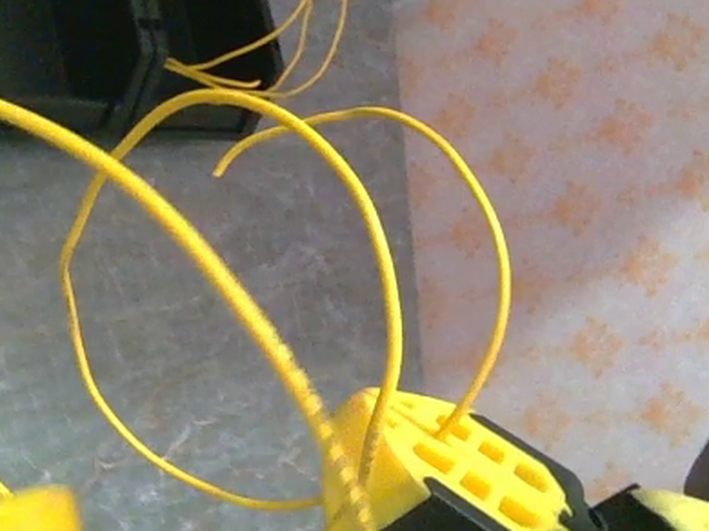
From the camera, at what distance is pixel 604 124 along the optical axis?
0.732 meters

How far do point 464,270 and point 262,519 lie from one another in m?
0.383

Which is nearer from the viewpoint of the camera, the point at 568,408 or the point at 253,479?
the point at 253,479

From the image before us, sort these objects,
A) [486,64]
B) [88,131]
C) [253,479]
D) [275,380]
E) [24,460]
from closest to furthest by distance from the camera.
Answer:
[24,460] < [88,131] < [253,479] < [275,380] < [486,64]

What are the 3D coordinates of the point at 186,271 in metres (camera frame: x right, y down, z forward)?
(-0.122, 0.005, 0.517)

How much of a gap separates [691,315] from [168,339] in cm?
47.2

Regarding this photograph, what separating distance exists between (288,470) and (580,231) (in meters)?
0.384

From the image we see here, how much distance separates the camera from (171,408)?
0.485m

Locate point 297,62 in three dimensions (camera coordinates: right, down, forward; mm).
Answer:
(-54, -190, 669)

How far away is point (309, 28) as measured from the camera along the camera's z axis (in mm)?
697

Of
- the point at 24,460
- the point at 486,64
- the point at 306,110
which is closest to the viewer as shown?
the point at 24,460

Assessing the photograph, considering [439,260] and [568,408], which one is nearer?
[568,408]

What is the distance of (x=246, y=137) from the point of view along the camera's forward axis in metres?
0.566

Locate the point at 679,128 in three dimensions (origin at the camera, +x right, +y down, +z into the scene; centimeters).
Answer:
(31.1, -13.1, 68.7)

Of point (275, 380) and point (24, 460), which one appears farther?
point (275, 380)

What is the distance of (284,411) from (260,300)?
91mm

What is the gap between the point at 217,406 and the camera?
0.518m

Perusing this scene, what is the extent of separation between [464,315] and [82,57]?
19.52 inches

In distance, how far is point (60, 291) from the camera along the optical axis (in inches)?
17.12

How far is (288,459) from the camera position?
1.856ft

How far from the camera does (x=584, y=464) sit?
2.310 ft

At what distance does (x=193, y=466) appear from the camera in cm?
49.2

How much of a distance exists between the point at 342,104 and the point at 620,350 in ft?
1.196
